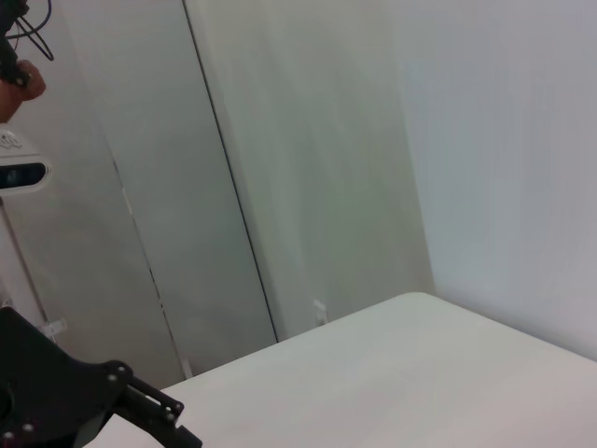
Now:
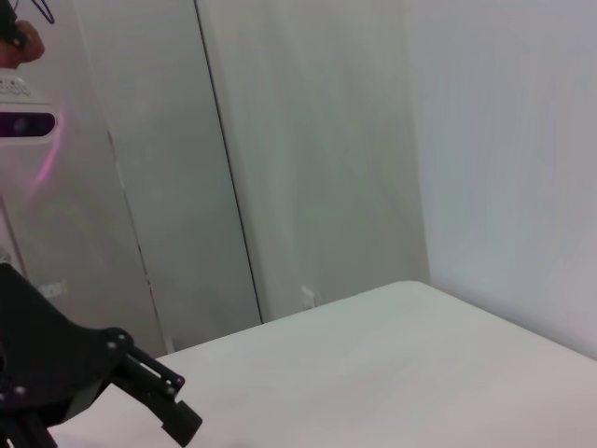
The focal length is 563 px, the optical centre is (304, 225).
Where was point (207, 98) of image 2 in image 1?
[208, 120]
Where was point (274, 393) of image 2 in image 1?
[282, 415]
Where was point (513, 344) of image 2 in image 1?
[517, 352]
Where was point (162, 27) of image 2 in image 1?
[159, 55]
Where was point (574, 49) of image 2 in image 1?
[550, 59]
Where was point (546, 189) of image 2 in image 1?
[536, 197]
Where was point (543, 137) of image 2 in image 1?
[529, 146]
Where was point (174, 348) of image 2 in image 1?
[191, 371]
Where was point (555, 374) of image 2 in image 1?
[558, 380]
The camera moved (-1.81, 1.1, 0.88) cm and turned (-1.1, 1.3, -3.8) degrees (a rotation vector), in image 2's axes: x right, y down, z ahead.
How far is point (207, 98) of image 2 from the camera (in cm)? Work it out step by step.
Same point in image 1: (208, 120)
Lens distortion: small
With the camera's turn undone = (208, 120) rotated by (1.1, -1.3, 3.8) degrees = (202, 102)
Disparity in x = 202 − 207 = -5 px, too small to triangulate
Depth ≈ 175.6 cm
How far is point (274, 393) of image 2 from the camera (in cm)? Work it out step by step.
Same point in image 1: (282, 415)
Lens distortion: small
With the camera's turn undone = (282, 415) rotated by (1.1, -1.3, 3.8) degrees = (257, 401)
Disparity in x = 257 − 274 = -17 px
Pixels from centre = 257 − 304 = -47 px
Depth = (focal length × move right − pixels from centre × move ahead) / disparity = (563 × (-1.81) − (-47) × 0.88) / (-17) = (-1019.03 − (-41.36)) / (-17) = -977.67 / (-17) = 57.5 cm
